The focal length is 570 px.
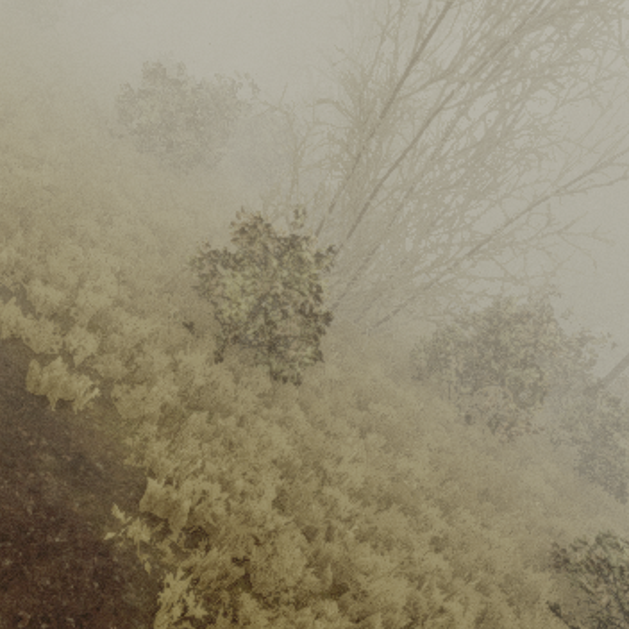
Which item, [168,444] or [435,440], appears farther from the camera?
[435,440]

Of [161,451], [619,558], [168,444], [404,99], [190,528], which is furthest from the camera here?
[404,99]

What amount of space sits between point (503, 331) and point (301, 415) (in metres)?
7.27

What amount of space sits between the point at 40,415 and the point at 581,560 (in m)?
8.52

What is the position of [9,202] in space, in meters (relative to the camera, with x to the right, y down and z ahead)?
(-4.84, -1.76, 8.69)

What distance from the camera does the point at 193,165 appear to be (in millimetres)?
18383

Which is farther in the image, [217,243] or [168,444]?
[217,243]

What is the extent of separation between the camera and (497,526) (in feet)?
32.5

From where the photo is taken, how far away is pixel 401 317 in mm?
20816

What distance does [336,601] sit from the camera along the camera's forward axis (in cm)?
633

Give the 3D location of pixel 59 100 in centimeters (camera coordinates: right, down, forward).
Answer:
(-742, -618, 1614)

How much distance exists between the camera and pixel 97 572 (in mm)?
4677

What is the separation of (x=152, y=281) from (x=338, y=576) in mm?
5351

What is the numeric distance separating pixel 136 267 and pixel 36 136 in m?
5.84

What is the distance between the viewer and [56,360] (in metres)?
6.10

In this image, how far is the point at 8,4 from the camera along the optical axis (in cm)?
2320

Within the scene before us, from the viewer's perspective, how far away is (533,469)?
1405 centimetres

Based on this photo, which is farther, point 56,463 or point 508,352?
point 508,352

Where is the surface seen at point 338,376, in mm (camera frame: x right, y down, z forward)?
(428, 1212, 11165)

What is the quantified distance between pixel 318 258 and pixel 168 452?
387 centimetres

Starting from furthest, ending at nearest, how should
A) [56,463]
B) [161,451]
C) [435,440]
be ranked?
[435,440] > [161,451] > [56,463]

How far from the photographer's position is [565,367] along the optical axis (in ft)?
58.8
